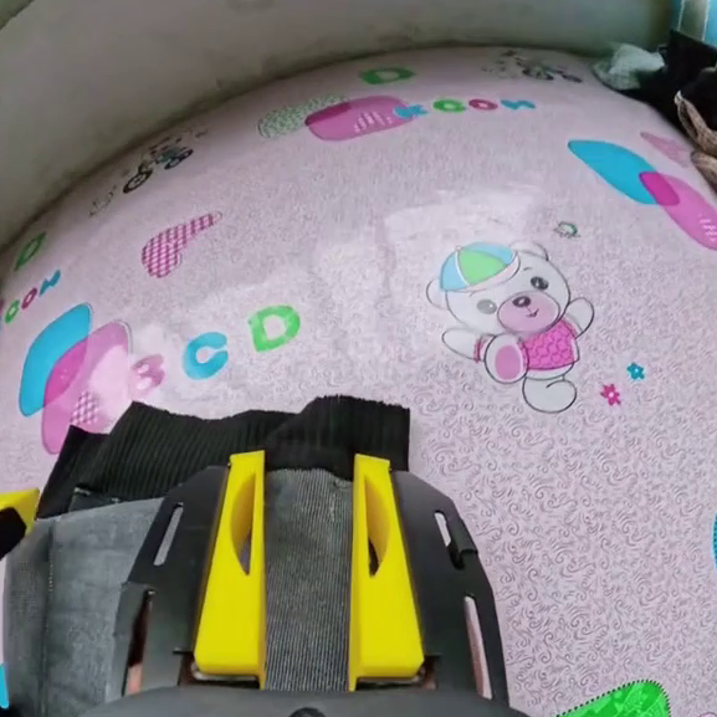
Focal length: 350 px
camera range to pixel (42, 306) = 380 millimeters.
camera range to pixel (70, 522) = 166 millimeters.
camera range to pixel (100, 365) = 293 millimeters.
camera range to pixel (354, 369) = 247 millimeters.
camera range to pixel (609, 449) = 197 millimeters.
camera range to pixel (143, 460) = 212 millimeters.
